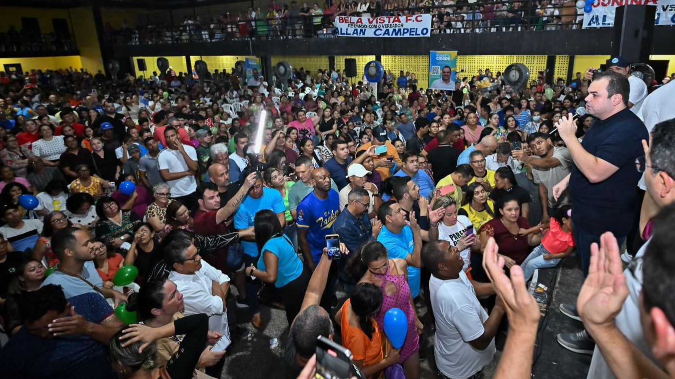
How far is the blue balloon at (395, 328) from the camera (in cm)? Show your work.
Endpoints: (395, 307), (395, 348)
Physical span: about 27.2 cm
Apparent span = 348 - 307 = 41 px
Focal length: about 370 px
Depth = focal length * physical span / apparent span = 370 * 27.2 / 41 = 245.5 cm
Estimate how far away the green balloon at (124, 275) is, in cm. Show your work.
Endpoints: (114, 275), (138, 275)
Physical span: about 21.5 cm
Apparent span = 138 - 114 = 24 px
Depth = focal length * physical span / apparent span = 370 * 21.5 / 24 = 331.5 cm
